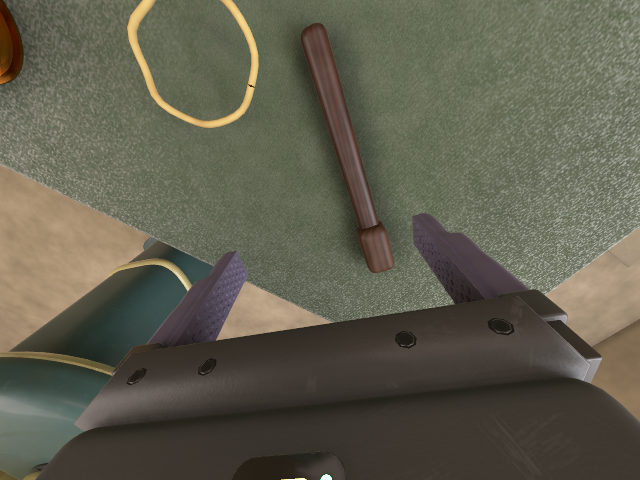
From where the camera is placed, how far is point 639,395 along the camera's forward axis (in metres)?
1.32

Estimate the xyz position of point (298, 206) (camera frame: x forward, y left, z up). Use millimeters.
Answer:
(412, 37, 58)

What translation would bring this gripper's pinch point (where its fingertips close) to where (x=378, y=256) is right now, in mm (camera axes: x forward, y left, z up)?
(247, -96, -23)

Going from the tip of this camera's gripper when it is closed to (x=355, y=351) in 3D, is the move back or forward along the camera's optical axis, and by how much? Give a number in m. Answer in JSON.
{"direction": "back", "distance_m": 0.097}

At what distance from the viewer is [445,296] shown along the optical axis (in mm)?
496

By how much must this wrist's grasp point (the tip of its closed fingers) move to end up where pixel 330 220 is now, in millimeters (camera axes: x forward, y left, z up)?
(270, -16, 39)

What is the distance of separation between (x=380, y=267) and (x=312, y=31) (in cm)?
33.9

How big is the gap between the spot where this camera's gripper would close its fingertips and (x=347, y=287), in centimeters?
35.5

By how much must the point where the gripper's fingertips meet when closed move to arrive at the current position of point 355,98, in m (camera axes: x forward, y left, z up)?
(0.184, -0.048, 0.205)

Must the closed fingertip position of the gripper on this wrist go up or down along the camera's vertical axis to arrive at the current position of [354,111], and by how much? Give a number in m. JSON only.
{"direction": "up", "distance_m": 0.191}

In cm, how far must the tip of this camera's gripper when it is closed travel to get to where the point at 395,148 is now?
28.2

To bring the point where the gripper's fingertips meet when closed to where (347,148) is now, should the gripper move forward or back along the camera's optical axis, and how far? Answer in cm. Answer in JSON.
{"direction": "forward", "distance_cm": 18.3}

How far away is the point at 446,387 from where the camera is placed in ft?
0.15

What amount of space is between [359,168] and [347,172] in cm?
1.8

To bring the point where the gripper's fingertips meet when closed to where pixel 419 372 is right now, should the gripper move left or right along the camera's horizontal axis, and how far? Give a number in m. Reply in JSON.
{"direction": "right", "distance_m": 0.018}

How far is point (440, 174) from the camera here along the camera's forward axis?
0.38 metres

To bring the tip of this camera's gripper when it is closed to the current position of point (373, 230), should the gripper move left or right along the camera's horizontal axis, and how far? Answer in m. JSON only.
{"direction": "right", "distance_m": 0.084}

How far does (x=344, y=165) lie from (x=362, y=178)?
0.03 metres

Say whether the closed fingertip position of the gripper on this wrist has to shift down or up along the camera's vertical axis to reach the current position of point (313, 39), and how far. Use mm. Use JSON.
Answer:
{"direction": "up", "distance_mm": 242}

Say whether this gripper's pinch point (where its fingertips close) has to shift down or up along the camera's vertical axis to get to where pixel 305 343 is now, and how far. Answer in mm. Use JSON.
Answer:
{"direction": "down", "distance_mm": 22}
